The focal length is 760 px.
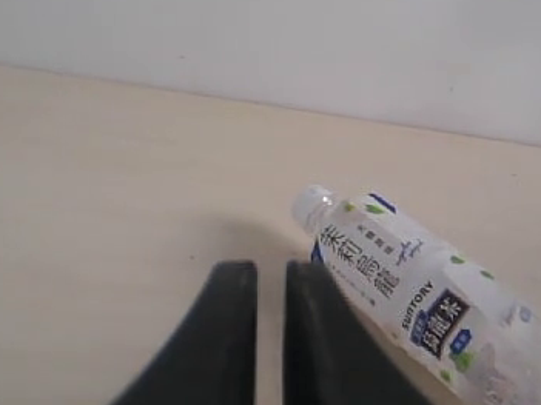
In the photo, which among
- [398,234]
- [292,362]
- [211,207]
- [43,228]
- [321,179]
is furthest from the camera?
[321,179]

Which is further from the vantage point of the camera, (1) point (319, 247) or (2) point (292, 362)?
(1) point (319, 247)

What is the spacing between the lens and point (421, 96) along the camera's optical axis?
0.703 m

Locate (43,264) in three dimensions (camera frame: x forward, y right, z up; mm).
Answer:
(458, -134, -36)

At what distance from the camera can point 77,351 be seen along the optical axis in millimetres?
404

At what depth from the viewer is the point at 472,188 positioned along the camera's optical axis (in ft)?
2.099

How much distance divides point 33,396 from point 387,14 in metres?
0.435

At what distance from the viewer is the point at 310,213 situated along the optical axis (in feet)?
1.605

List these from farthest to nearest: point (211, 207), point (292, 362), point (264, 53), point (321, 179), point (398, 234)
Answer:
point (264, 53), point (321, 179), point (211, 207), point (398, 234), point (292, 362)

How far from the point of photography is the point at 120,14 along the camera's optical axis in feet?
2.133

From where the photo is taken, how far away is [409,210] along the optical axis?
58.8cm

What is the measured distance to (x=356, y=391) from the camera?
83mm

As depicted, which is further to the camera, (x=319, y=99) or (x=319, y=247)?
(x=319, y=99)

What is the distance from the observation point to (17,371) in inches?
15.20

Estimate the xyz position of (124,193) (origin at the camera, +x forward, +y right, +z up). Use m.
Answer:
(0.537, -0.103, 0.007)

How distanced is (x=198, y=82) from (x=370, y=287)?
0.326 m

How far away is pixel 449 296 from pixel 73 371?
19.5cm

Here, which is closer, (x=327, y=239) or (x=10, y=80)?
(x=327, y=239)

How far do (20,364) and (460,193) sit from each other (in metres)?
0.377

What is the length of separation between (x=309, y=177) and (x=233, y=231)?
0.354 feet

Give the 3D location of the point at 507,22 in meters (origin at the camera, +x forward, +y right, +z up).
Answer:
(0.659, 0.210, 0.159)

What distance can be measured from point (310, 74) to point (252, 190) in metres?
0.167

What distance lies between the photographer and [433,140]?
707 mm
